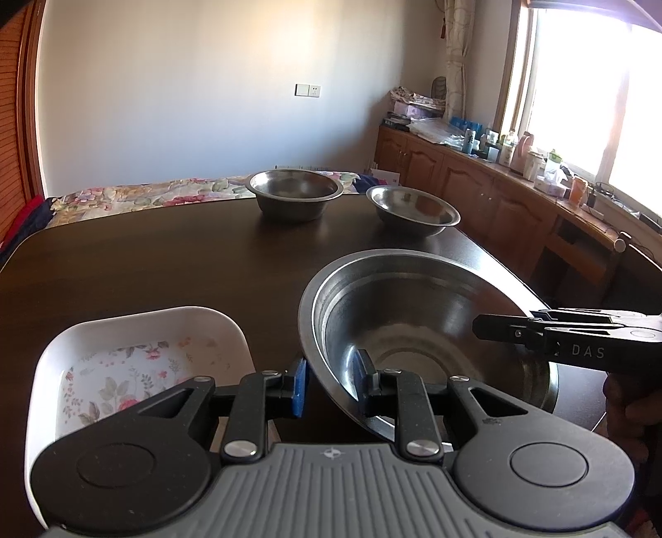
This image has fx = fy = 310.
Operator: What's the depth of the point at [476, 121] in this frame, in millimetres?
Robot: 1684
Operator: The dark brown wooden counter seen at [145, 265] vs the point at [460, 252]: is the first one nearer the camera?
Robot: yep
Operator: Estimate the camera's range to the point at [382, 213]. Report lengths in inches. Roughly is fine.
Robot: 15
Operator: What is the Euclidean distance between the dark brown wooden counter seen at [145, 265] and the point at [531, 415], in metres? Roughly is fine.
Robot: 0.34
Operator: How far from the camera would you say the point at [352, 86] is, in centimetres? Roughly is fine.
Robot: 186
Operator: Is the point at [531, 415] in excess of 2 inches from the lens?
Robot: yep
